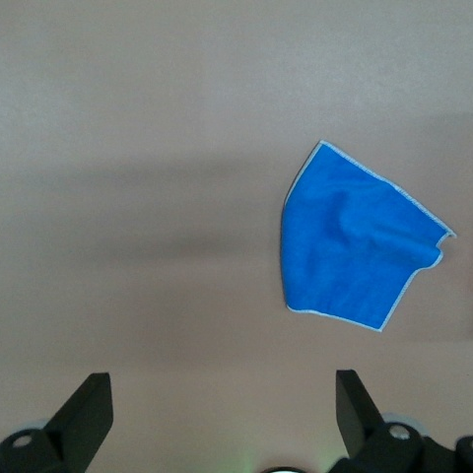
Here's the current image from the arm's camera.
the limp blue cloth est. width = 0.22 m
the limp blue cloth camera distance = 0.53 m
